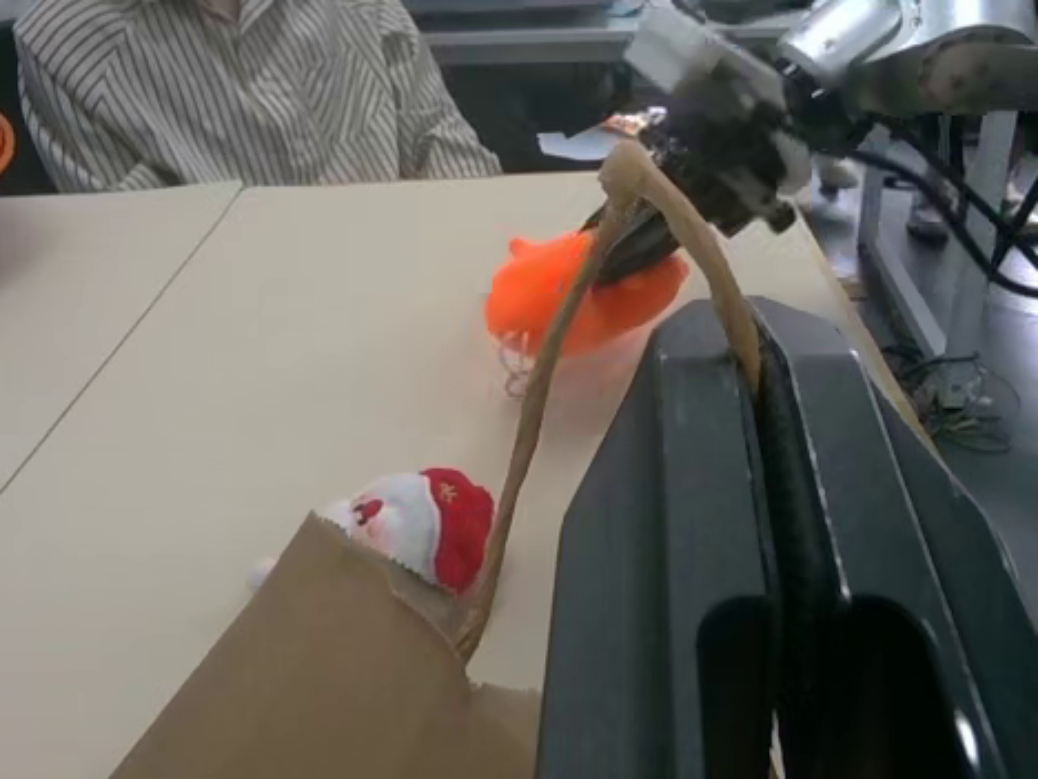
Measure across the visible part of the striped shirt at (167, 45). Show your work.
True span ≈ 42.7 cm
Opposite edges: (19, 50), (422, 38)
Span in pixels = √((422 − 19)² + (50 − 38)²) = 403 px
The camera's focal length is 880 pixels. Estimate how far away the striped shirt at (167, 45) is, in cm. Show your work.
Depth = focal length × true span ÷ span in pixels = 880 × 42.7 ÷ 403 = 93.2 cm
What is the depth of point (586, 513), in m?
0.068
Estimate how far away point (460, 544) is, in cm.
29.7
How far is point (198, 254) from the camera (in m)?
0.608
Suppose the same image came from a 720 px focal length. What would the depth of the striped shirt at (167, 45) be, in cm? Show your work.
Depth = focal length × true span ÷ span in pixels = 720 × 42.7 ÷ 403 = 76.3 cm
